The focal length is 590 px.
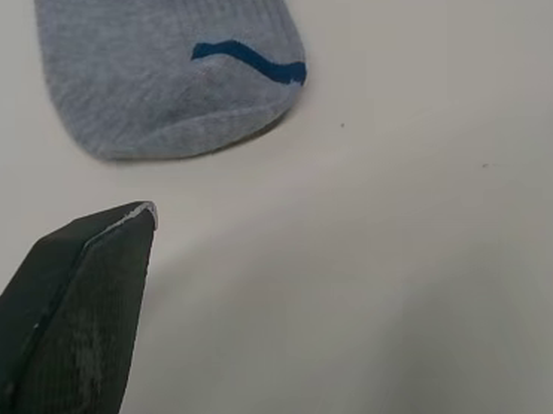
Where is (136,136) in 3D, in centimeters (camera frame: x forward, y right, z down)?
(16.4, -3.9, -2.0)

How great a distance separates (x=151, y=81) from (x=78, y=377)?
111mm

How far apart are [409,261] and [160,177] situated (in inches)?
2.85

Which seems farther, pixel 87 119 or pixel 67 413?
pixel 87 119

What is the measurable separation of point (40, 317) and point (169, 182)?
0.104m

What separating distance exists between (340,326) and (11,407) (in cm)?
9.5

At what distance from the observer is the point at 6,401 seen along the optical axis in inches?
2.29

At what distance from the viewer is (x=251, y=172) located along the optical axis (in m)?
0.170

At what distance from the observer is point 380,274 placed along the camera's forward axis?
5.99 inches

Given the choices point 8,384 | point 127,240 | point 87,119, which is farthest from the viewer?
point 87,119

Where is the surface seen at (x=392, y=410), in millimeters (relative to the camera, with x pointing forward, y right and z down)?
(133, 26, 45)

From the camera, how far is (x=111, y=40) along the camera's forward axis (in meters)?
0.182

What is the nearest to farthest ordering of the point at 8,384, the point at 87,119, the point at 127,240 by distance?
the point at 8,384 < the point at 127,240 < the point at 87,119

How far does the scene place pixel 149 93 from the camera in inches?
6.49

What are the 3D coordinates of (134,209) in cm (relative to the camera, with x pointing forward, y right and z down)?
(9.7, -2.3, 0.0)

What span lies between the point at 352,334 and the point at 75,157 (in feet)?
0.301

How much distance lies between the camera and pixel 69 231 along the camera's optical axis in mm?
83

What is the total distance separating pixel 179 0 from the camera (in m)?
0.197

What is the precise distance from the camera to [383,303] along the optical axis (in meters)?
0.147

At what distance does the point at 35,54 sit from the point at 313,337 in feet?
0.412

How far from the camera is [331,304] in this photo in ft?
0.484
